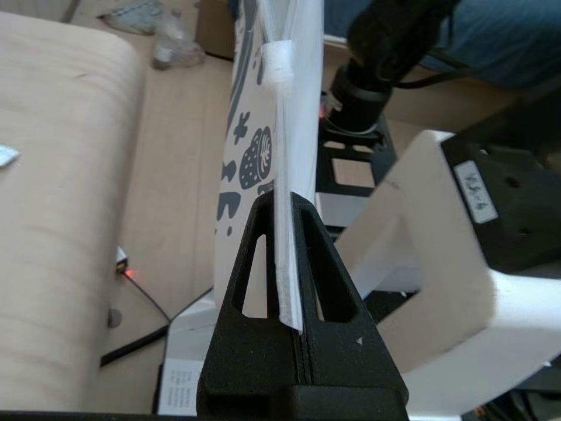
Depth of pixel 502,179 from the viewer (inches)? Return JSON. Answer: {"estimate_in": 8.6}
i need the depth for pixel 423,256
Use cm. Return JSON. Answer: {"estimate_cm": 25.1}
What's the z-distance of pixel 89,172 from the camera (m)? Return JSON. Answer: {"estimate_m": 0.250}
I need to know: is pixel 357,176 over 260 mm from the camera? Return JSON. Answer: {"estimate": true}
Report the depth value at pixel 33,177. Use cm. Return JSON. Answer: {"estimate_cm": 23.0}
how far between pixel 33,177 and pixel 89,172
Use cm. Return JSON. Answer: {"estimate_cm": 3.4}
